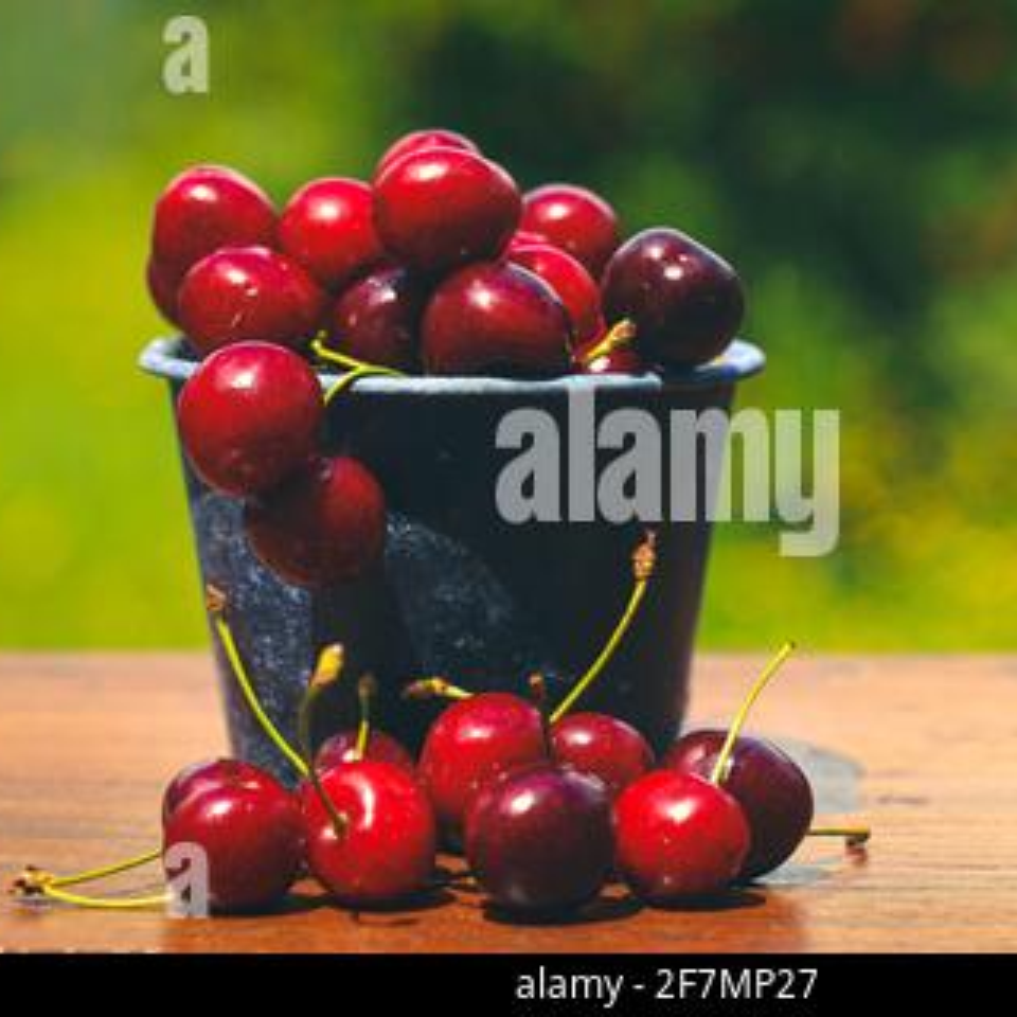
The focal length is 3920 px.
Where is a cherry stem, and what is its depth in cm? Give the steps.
Pixel: (621, 624)
Edges: (554, 723), (656, 535)
Apparent size = √((656 − 554)² + (723 − 535)²) = 214 px
Physical size ≈ 3.6 cm
Depth = focal length × physical size ÷ apparent size = 3920 × 3.6 ÷ 214 = 65.9 cm
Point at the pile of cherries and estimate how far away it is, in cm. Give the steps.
Pixel: (395, 316)
Edges: (185, 386), (700, 246)
Apparent size = √((700 − 185)² + (386 − 246)²) = 534 px
Physical size ≈ 9.2 cm
Depth = focal length × physical size ÷ apparent size = 3920 × 9.2 ÷ 534 = 67.5 cm
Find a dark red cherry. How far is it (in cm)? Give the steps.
Pixel: (478, 751)
Edges: (436, 818), (519, 697)
Apparent size = √((519 − 436)² + (818 − 697)²) = 147 px
Physical size ≈ 2.4 cm
Depth = focal length × physical size ÷ apparent size = 3920 × 2.4 ÷ 147 = 64.0 cm
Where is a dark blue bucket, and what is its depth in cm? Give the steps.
Pixel: (465, 564)
Edges: (211, 583), (707, 525)
Apparent size = √((707 − 211)² + (583 − 525)²) = 499 px
Physical size ≈ 8.6 cm
Depth = focal length × physical size ÷ apparent size = 3920 × 8.6 ÷ 499 = 67.6 cm
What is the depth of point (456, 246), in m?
0.67
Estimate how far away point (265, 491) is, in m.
0.65
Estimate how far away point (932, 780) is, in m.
0.72
